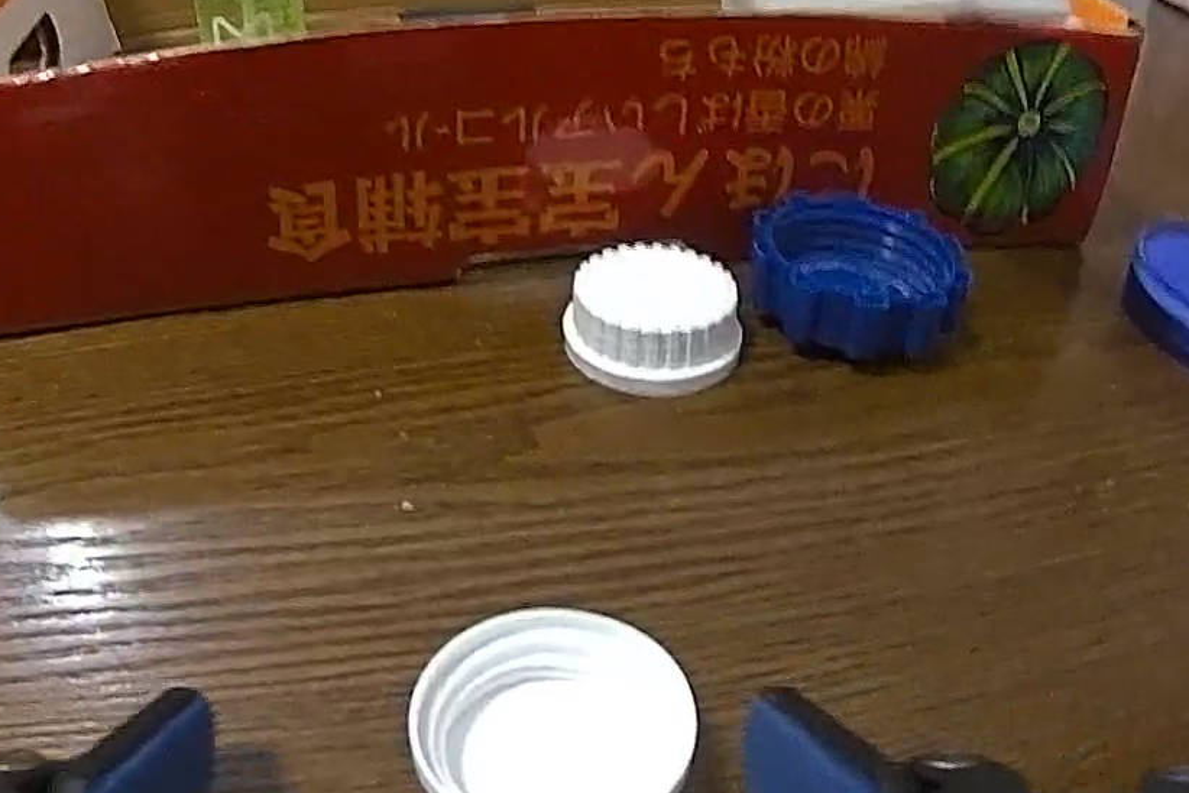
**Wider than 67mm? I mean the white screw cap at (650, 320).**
no

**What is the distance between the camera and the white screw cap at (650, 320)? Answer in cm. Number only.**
22.9

